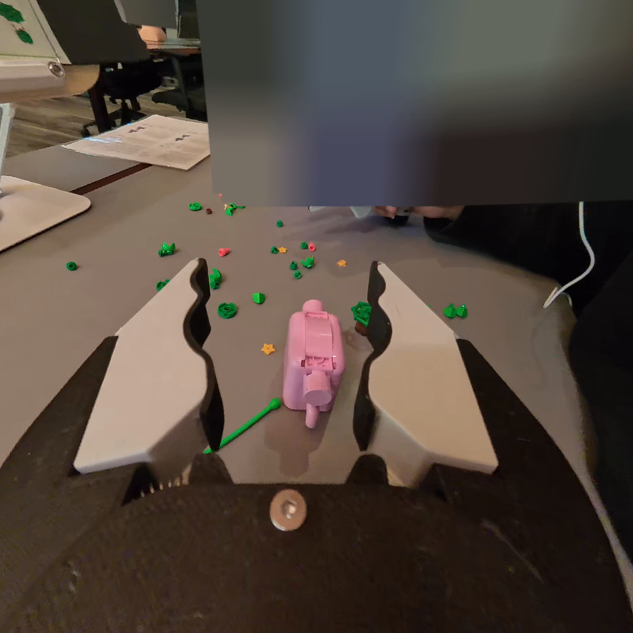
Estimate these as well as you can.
### Tell me which of the green ribbed stem at 243,427 and point 42,10 is more distant from the lens.
I think point 42,10.

### Distance of the green ribbed stem at 243,427 relative to point 458,405?
Approximately 14.8 cm.

### how far apart the paper sheet at 146,141 and point 42,10
30.3 cm

### Could you estimate how far point 5,2 is from the camera?
It's 22.1 cm away.

